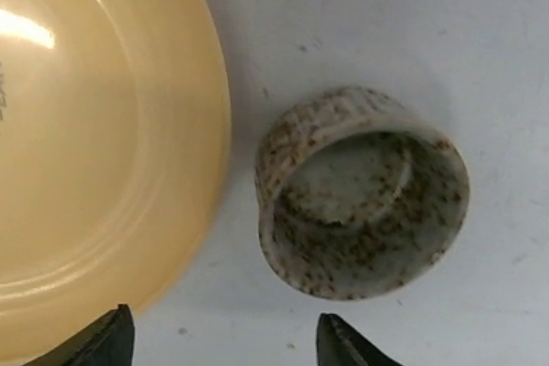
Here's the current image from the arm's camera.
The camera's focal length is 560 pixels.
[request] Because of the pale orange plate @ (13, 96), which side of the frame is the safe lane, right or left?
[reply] right
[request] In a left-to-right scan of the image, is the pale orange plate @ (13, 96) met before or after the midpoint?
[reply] before
